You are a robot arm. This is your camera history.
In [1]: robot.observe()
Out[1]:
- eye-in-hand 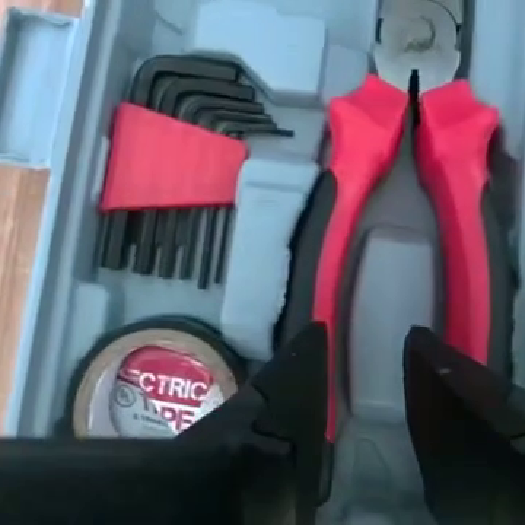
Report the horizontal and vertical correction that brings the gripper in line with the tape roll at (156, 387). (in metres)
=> 0.053 metres to the left and 0.013 metres down, roughly.
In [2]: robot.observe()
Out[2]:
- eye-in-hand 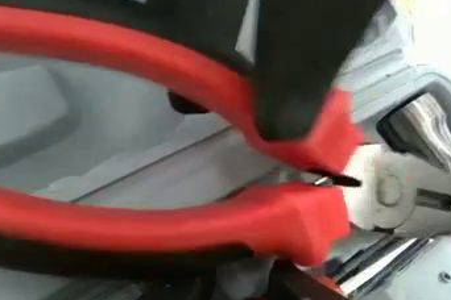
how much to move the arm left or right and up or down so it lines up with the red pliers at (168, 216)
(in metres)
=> You'd go 0.017 metres to the left and 0.021 metres up.
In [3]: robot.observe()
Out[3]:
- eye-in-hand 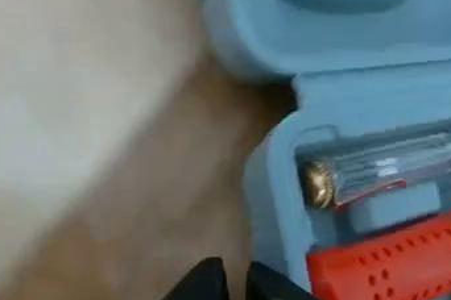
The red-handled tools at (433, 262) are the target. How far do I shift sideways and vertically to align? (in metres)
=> The offset is 0.053 metres to the right and 0.002 metres up.
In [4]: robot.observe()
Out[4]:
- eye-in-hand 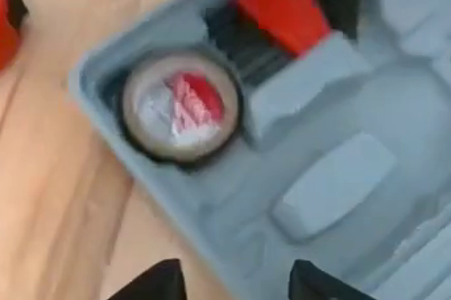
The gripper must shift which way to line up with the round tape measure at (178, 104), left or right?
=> Left, that's it.
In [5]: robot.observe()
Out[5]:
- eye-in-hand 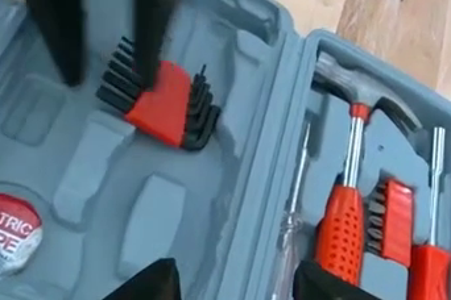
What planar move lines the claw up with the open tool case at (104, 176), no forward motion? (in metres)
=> Correction is 0.052 metres to the left and 0.003 metres up.
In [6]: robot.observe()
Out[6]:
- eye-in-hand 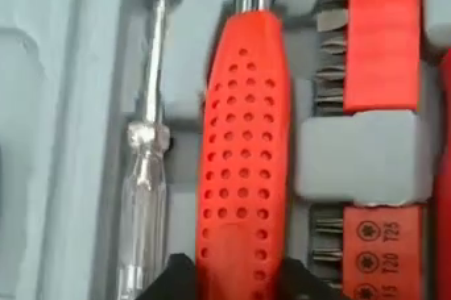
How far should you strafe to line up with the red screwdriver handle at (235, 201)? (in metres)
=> 0.001 metres to the left.
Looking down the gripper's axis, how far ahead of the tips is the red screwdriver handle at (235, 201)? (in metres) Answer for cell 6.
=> 0.005 metres or so.
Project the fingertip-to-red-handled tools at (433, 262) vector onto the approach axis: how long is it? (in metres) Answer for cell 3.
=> About 0.006 metres along the axis.
